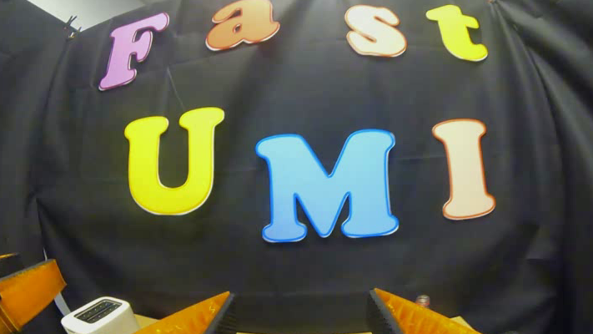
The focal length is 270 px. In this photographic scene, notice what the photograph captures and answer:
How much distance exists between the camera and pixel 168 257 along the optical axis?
2.163 feet

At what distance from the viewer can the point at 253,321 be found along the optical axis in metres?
0.642

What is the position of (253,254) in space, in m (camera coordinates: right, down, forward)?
(-0.111, 0.255, 0.652)

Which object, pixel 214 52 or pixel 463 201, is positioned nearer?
pixel 463 201

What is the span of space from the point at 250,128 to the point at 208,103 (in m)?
0.150

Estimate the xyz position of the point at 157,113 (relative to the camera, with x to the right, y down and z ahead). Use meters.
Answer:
(-0.406, -0.182, 0.694)

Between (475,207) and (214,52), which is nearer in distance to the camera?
(475,207)

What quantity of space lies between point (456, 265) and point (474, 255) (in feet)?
0.203

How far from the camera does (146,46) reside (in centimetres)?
71.8

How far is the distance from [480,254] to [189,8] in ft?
4.189

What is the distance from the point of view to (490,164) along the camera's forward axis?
1.967 ft

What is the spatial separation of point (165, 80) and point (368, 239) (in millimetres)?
770

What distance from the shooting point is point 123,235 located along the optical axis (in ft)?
2.192

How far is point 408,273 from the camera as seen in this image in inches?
24.26

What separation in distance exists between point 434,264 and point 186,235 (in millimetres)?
682

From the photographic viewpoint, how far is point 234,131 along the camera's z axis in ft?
2.212

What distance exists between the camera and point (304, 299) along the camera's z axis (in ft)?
2.091

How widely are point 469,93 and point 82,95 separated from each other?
1.257 metres

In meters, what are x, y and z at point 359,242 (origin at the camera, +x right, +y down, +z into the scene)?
(0.161, 0.215, 0.635)

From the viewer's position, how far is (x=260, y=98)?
2.220ft
